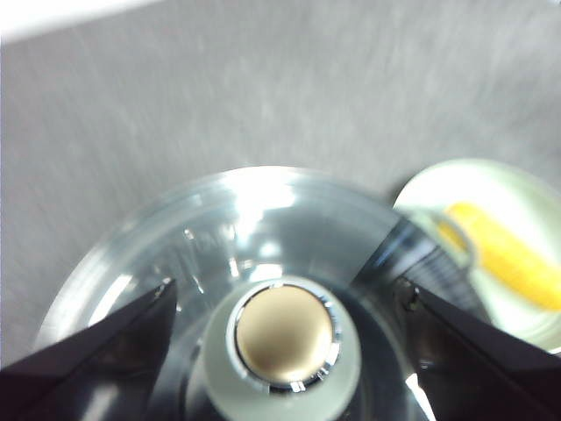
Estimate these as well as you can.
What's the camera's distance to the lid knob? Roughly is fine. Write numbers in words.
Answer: sixteen centimetres
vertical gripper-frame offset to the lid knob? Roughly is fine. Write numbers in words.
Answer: down by three centimetres
